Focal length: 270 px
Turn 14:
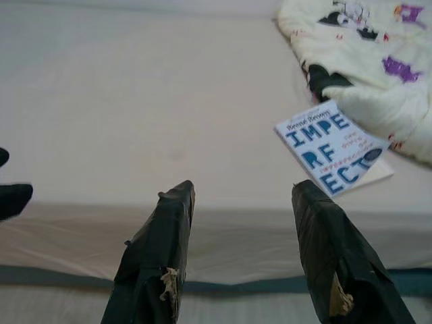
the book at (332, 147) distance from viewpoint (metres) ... 0.521
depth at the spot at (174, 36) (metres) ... 0.864
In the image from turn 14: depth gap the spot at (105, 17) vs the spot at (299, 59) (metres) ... 0.206
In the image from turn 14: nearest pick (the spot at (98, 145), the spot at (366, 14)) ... spot at (98, 145)
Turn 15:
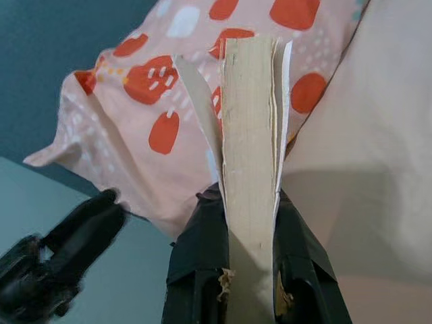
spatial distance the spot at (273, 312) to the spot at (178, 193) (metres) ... 0.288
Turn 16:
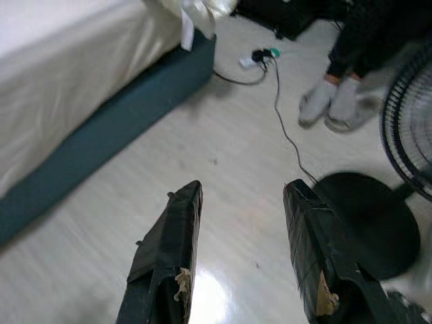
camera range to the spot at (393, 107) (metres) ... 0.506
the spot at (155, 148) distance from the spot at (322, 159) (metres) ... 0.583
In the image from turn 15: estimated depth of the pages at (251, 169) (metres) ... 0.082
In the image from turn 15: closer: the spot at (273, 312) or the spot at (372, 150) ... spot at (273, 312)
